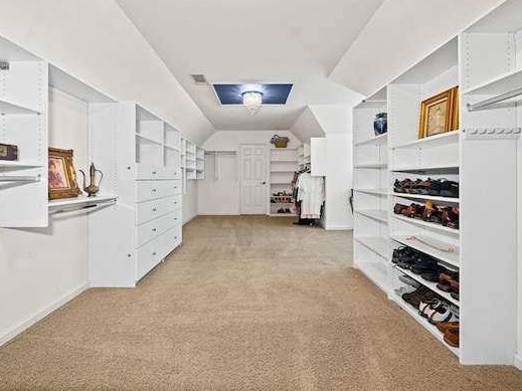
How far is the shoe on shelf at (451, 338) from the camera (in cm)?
185.7
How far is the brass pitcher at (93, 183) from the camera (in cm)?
279.9
